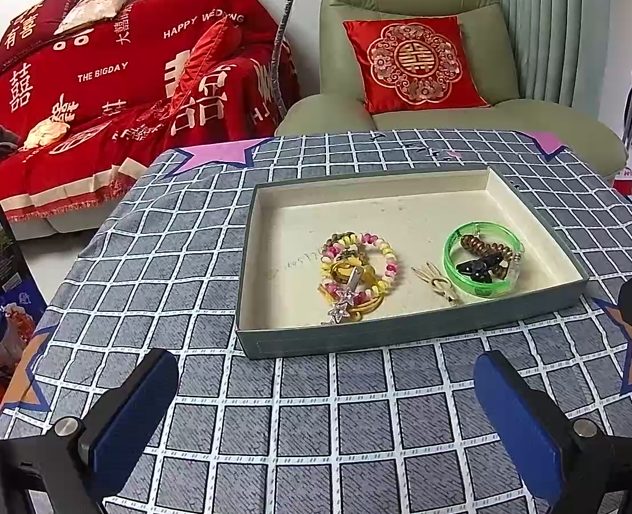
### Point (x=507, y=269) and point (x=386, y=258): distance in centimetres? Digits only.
10.7

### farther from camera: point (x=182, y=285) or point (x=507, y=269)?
point (x=182, y=285)

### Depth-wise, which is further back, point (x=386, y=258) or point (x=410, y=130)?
point (x=410, y=130)

